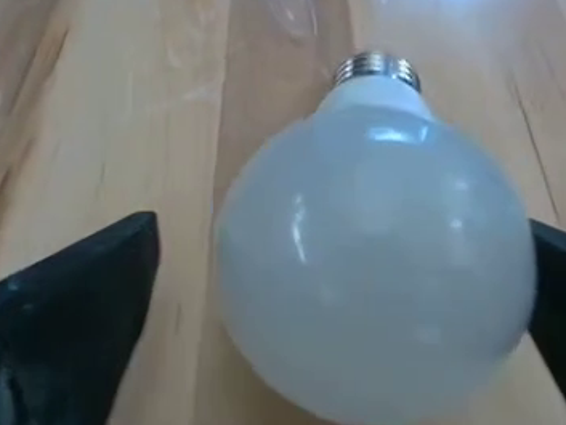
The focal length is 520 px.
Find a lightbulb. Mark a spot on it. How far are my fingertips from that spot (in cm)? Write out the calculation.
Where the fingertips would meet: at (317, 238), depth ≈ 11.0 cm
Lightbulb: at (377, 252), depth ≈ 7.5 cm
Forward = object depth − fingertip depth = 7.5 − 11.0 = -3.5 cm
Right of the fingertips ≈ 0.6 cm
Down from the fingertips ≈ -0.4 cm
Straight-line distance = √(forward² + right² + down²) = √((-3.5)² + 0.6² + (-0.4)²) = 3.6 cm
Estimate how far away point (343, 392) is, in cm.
7.8
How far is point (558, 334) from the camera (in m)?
0.08
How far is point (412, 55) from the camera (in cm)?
18.2
